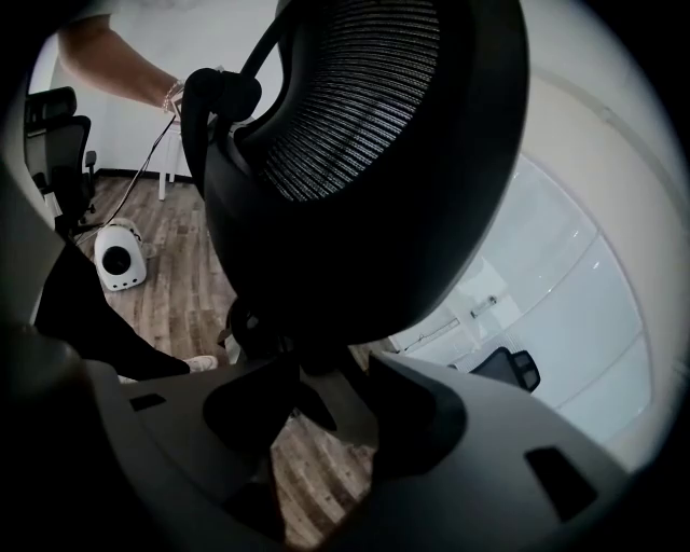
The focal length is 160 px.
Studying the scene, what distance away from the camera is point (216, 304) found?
3.184 ft

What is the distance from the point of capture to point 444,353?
1.183 meters

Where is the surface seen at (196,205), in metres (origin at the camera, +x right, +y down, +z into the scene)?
(-1.682, -0.796, 1.420)

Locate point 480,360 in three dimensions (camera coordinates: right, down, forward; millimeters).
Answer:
(1115, 701, 1000)

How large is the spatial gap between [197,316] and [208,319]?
3.01 inches

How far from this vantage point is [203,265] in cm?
108.0

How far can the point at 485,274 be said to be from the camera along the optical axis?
3.890ft

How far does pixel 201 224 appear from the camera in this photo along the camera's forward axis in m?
1.304

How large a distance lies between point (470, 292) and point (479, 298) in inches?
3.68

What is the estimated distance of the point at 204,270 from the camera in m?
1.064

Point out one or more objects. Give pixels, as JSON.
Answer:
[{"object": "backrest", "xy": [367, 163]}]

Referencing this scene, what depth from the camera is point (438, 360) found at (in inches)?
47.46

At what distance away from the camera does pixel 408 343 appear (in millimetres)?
1338

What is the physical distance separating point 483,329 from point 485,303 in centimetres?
24.1

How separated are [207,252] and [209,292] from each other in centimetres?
42.3
